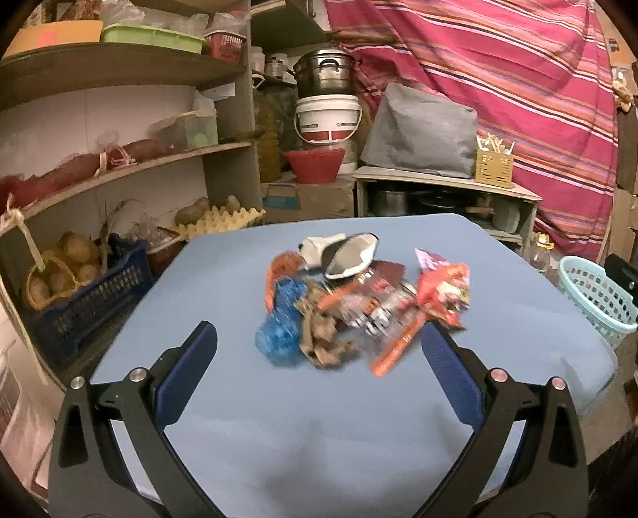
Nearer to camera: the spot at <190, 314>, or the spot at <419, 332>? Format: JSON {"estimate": "spot at <419, 332>"}
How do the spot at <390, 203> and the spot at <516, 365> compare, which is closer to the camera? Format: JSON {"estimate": "spot at <516, 365>"}
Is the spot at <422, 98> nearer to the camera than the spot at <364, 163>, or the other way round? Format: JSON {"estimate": "spot at <422, 98>"}
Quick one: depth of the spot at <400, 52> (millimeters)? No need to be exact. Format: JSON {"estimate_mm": 849}
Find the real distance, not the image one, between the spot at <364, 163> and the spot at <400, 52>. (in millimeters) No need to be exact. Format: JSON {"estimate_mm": 634}
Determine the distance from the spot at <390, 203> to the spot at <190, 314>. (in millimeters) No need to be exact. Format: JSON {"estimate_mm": 860}
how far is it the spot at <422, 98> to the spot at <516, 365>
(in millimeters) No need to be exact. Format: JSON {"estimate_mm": 956}
